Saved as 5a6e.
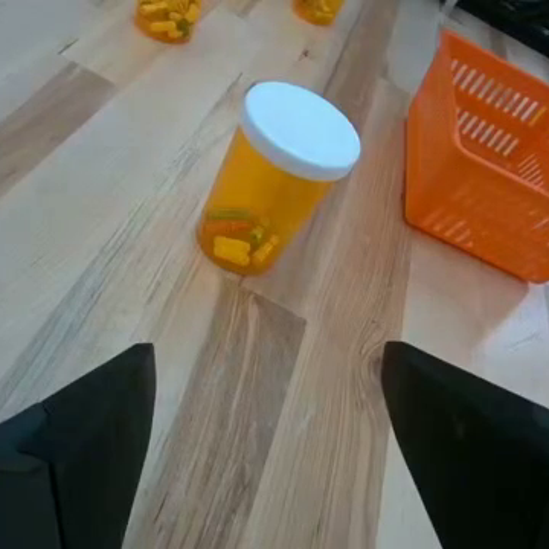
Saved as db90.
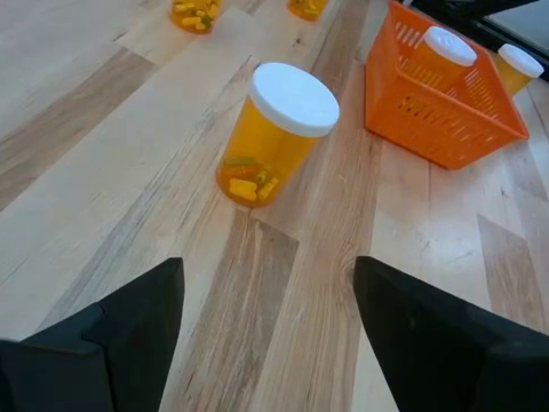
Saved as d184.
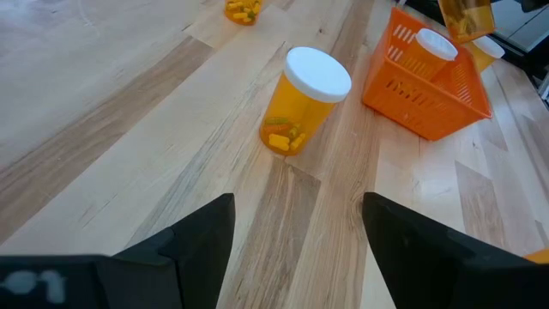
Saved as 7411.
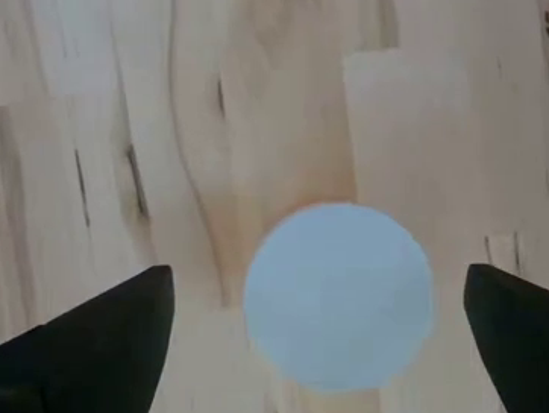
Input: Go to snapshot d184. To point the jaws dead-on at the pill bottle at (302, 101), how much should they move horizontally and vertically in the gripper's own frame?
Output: 0.5cm to the right / 2.9cm up
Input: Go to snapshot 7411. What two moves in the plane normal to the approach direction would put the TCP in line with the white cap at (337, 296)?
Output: 0.3cm to the right / 0.4cm down
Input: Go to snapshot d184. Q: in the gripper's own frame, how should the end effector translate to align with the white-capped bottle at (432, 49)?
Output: 14.7cm to the right / 6.3cm up
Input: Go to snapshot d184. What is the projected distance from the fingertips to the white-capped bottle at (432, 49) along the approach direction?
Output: 20.2cm
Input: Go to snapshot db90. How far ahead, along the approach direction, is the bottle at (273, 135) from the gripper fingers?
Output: 7.6cm
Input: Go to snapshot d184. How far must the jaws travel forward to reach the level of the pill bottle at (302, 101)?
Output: 7.6cm
